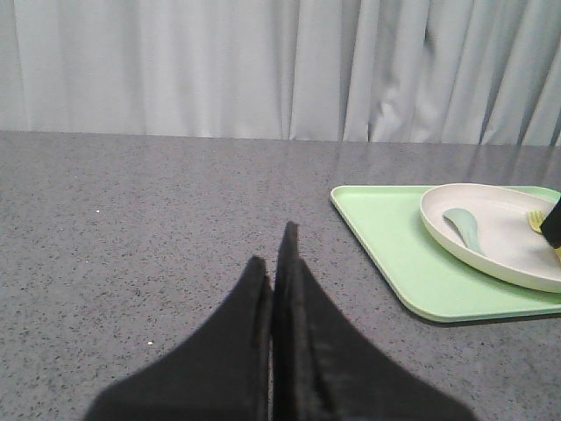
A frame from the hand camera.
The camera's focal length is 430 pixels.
- Estimate how far from the lens the point at (20, 128) is. In cm, please. Roughly is fine. Return JSON.
- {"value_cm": 70}
- The point at (20, 128) to the point at (31, 326), how far (cm)? Roughly is fine. Return JSON.
- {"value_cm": 48}
- Of the point at (182, 104) and the point at (42, 232), which is a longer way from the camera? Return JSON.
- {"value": "point at (182, 104)"}
- Estimate the camera's range to the point at (258, 133). In cm, please. Roughly is fine. Return JSON.
- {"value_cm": 80}
- Which is the closer of the two, the point at (31, 326) or the point at (259, 328)? Return JSON.
- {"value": "point at (259, 328)"}
- the depth at the point at (213, 374) (cm)? Roughly is fine. Return JSON.
- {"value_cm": 6}
